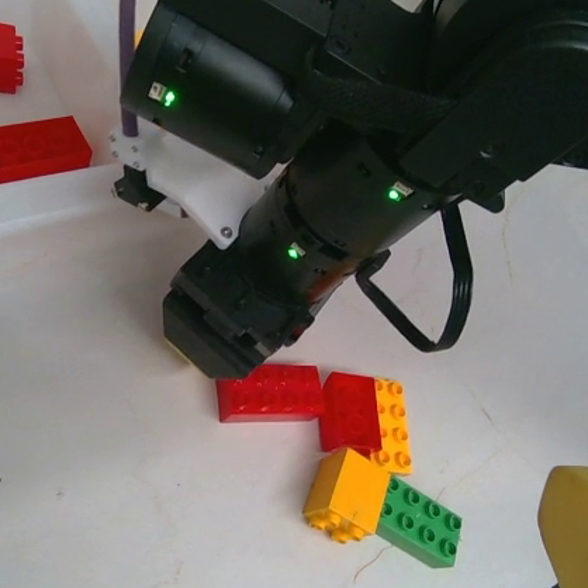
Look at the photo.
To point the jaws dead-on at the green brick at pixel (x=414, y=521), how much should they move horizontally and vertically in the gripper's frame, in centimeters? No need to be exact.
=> right 9 cm, then down 19 cm
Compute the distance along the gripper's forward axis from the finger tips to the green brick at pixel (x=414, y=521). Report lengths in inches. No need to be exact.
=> about 7 in
